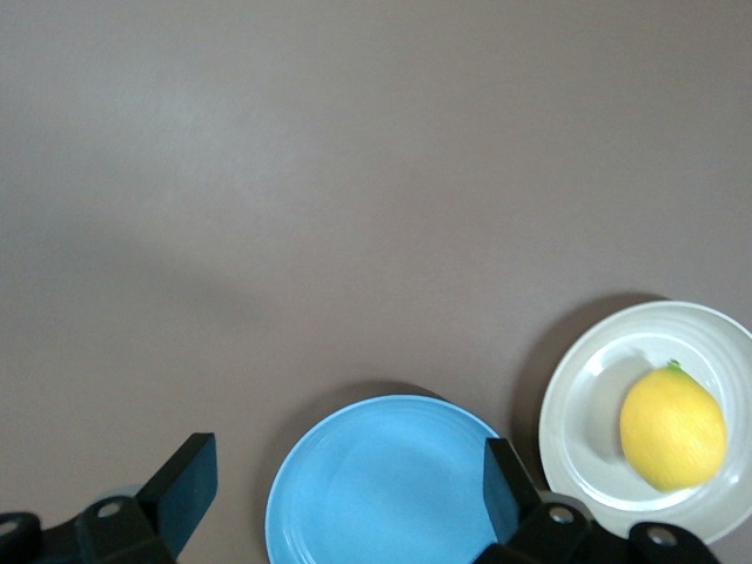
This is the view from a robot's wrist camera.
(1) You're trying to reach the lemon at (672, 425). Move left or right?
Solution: right
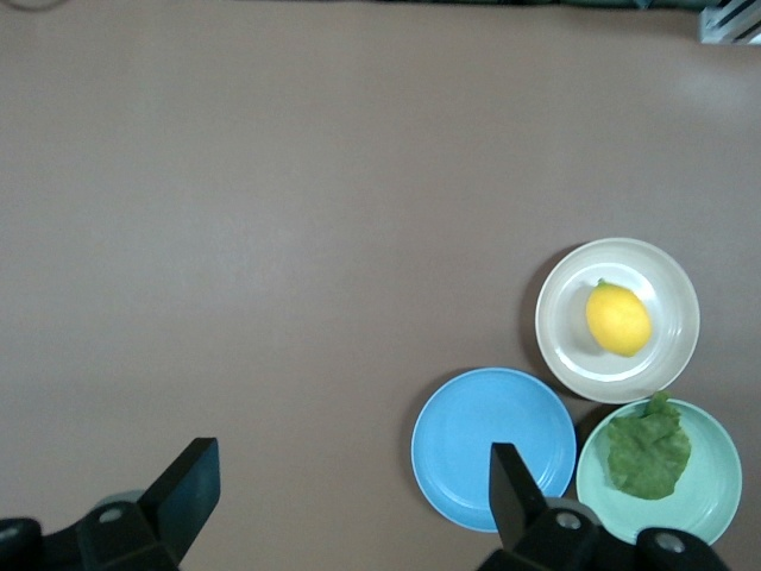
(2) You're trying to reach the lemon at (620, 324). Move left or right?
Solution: right
